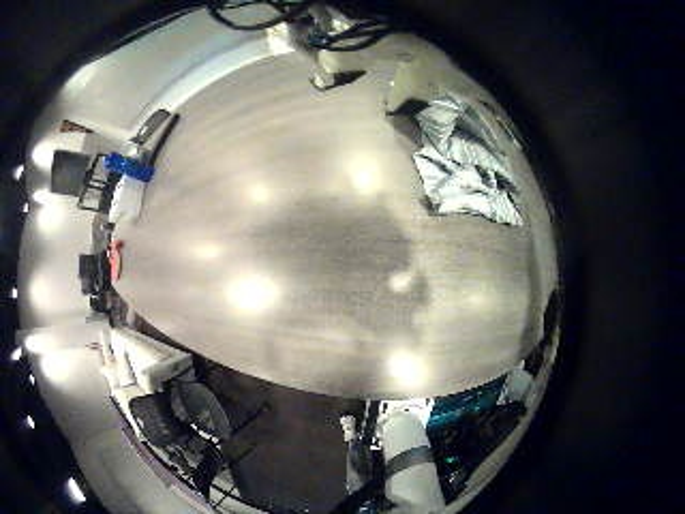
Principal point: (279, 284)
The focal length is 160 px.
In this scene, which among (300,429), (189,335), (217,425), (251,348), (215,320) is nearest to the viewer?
(251,348)

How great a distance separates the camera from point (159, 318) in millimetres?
397

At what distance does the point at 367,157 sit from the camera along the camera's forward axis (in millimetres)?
191

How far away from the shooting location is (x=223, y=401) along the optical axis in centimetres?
135.8

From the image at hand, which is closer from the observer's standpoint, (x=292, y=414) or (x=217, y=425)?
(x=217, y=425)

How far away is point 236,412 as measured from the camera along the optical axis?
130.4 centimetres

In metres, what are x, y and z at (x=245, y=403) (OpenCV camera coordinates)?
(-0.315, 1.101, 1.256)

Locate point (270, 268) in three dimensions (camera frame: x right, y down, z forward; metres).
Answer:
(-0.013, -0.026, 0.257)

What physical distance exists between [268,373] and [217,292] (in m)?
0.181

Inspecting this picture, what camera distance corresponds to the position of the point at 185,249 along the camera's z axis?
13.40 inches

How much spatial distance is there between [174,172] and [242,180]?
318 mm

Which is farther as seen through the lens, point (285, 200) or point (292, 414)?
point (292, 414)

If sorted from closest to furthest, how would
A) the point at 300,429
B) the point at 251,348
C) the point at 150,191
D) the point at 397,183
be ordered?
the point at 397,183
the point at 251,348
the point at 150,191
the point at 300,429

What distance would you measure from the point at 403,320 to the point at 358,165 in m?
0.240

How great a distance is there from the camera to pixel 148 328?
1.742 meters

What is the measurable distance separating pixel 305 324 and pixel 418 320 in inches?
6.54

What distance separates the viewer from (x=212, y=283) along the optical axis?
0.306m

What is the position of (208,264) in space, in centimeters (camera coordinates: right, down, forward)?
(-14.3, -4.2, 30.9)

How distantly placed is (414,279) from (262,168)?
12.38 inches

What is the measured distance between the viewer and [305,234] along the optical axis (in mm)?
234

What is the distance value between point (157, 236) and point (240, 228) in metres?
0.323

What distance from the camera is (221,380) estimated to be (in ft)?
4.411

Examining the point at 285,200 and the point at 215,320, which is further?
the point at 215,320
